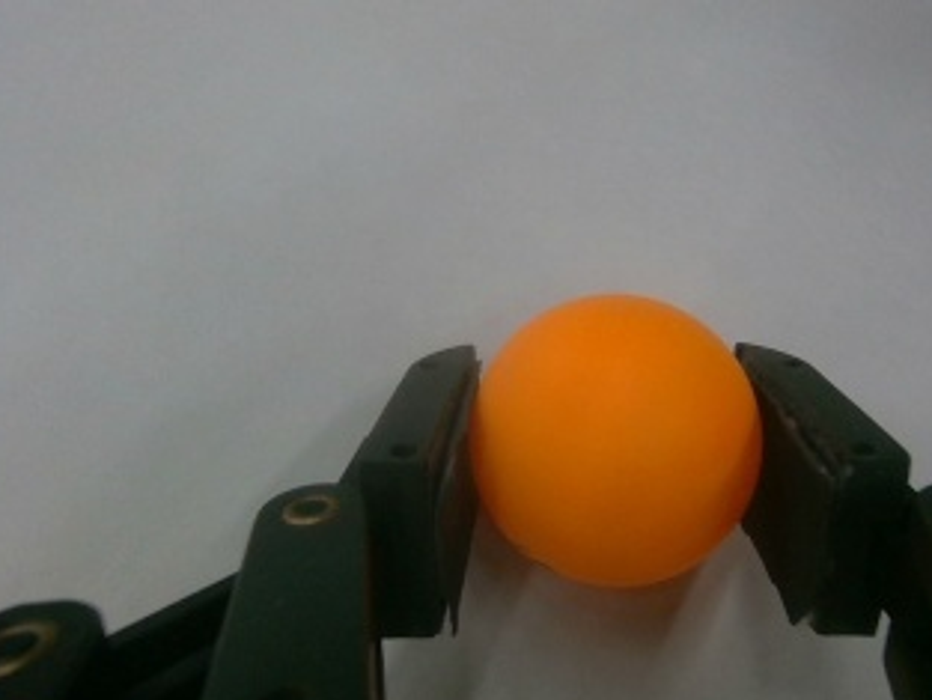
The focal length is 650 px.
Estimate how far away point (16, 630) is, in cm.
5.5
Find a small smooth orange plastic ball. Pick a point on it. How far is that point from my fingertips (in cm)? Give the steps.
Where the fingertips would meet: at (597, 400), depth: about 11.4 cm
Small smooth orange plastic ball: at (614, 439), depth: about 7.0 cm
Forward = object depth - fingertip depth = 7.0 - 11.4 = -4.4 cm
Right of the fingertips: about -0.2 cm
Down from the fingertips: about 0.1 cm
Distance = sqrt(forward^2 + right^2 + down^2) = sqrt((-4.4)^2 + (-0.2)^2 + 0.1^2) = 4.4 cm
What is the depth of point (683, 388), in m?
0.075
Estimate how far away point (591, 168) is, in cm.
14.9
